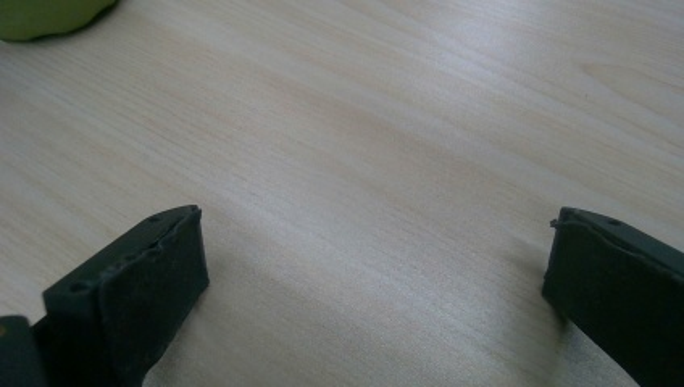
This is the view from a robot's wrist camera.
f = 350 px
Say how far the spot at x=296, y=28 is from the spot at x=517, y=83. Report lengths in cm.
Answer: They're about 8.9 centimeters apart.
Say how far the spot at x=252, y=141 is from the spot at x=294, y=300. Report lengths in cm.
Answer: They're about 5.5 centimeters apart.
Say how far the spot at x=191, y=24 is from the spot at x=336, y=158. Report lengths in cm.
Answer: They're about 8.8 centimeters apart.
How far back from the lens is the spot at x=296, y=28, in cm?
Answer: I'd estimate 14.3 centimeters.
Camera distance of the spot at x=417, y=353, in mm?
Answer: About 90 millimeters.
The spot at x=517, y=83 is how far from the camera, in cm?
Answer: Depth: 13.1 centimeters.
